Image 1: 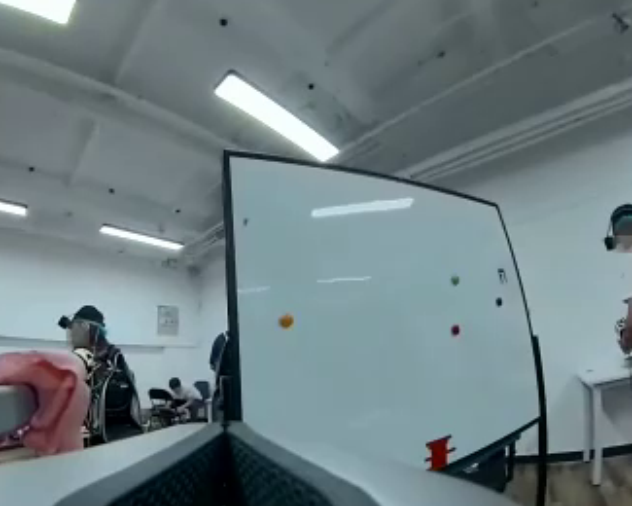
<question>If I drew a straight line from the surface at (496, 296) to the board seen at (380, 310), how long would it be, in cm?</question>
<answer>59</answer>
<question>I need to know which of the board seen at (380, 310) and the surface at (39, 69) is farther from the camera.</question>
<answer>surface at (39, 69)</answer>
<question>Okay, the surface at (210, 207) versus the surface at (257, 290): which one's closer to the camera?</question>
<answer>surface at (257, 290)</answer>
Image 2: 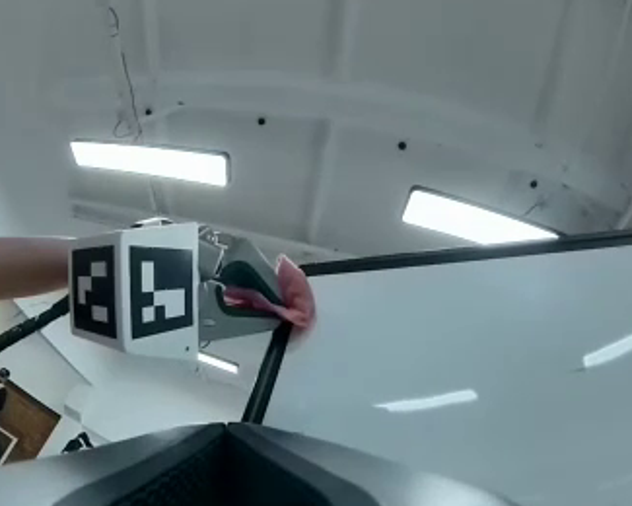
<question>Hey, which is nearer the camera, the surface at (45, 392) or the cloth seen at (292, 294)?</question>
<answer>cloth seen at (292, 294)</answer>
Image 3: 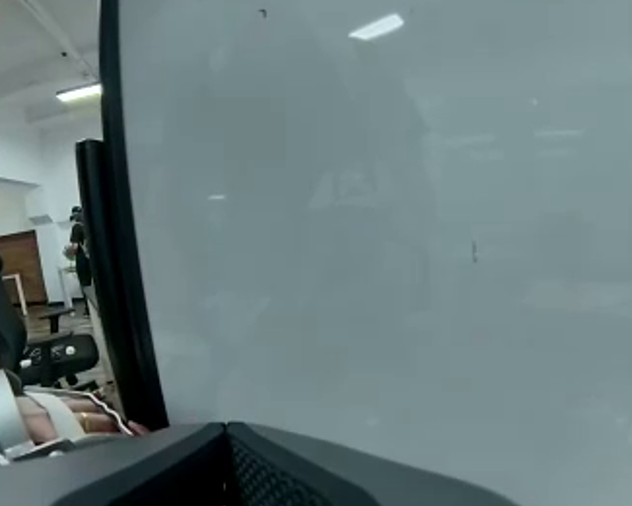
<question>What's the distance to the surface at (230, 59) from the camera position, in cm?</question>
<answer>15</answer>
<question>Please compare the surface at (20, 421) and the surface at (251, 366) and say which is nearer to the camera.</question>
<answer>surface at (20, 421)</answer>
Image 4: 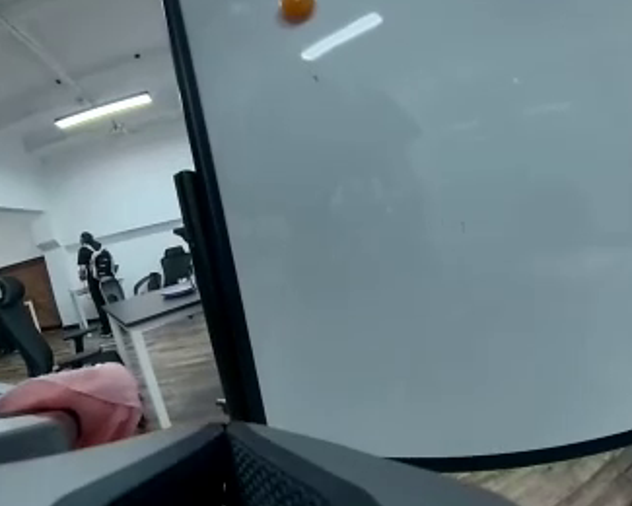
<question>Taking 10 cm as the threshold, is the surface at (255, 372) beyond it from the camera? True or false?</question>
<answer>true</answer>
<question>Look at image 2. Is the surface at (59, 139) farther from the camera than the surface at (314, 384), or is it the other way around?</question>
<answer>surface at (59, 139)</answer>
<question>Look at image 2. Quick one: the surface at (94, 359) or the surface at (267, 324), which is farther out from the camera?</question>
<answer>surface at (94, 359)</answer>
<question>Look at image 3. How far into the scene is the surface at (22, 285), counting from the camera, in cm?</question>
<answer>328</answer>
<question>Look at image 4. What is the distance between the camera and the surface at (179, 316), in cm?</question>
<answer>142</answer>
